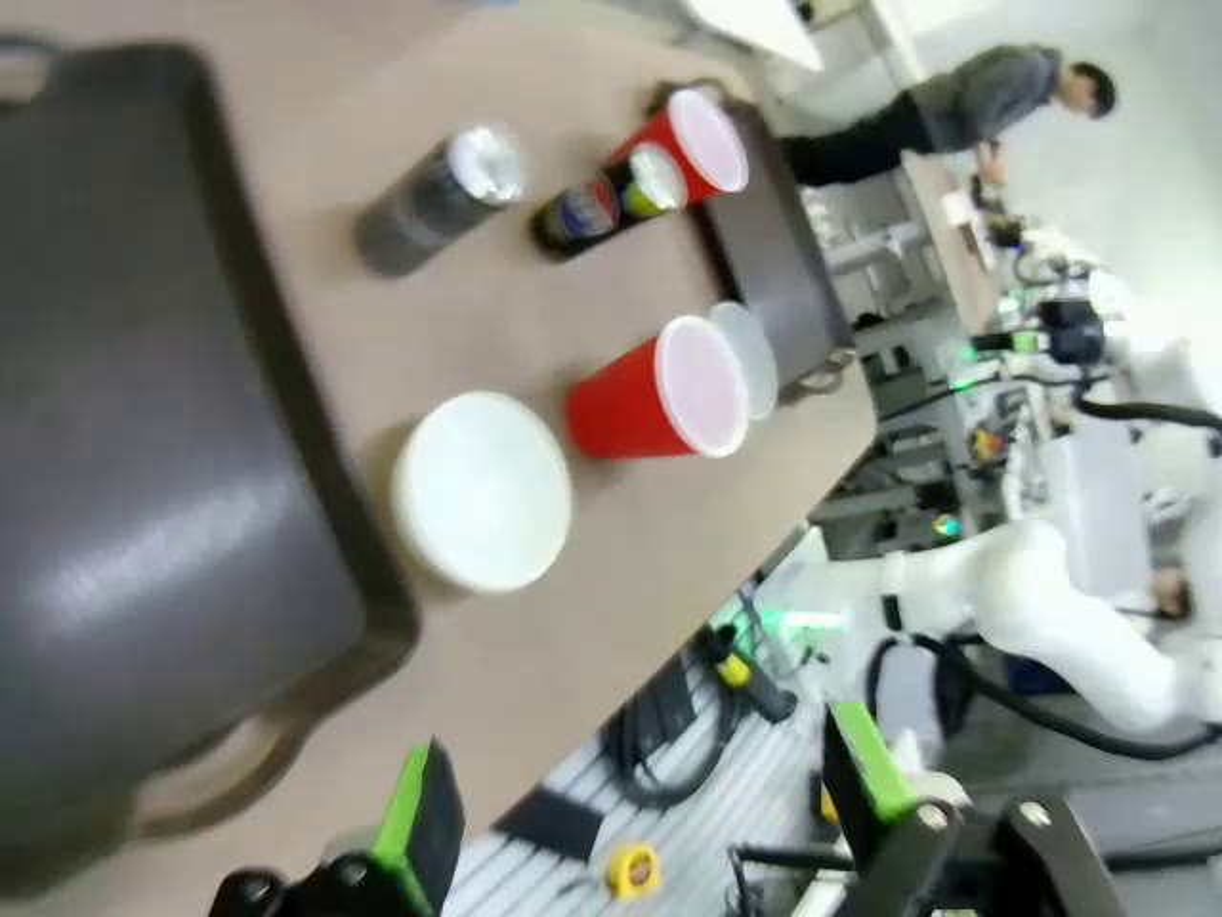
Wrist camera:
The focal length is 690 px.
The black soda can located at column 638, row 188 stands 0.117 metres high.
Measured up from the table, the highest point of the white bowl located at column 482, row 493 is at 0.049 metres.
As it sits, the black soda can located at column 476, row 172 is 0.110 metres tall.
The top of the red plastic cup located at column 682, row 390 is 0.105 metres above the table.
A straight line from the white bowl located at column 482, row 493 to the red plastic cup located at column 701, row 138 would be 0.364 metres long.
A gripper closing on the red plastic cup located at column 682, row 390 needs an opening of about 0.081 metres.
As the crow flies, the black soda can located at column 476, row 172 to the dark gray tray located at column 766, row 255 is 0.575 metres.
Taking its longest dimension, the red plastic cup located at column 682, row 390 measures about 0.125 metres.
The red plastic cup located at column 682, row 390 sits 0.452 metres from the camera.
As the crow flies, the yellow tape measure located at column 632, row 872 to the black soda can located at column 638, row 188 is 0.655 metres.
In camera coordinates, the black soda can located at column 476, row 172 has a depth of 0.332 metres.
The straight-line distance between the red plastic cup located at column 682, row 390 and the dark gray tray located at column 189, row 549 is 0.311 metres.
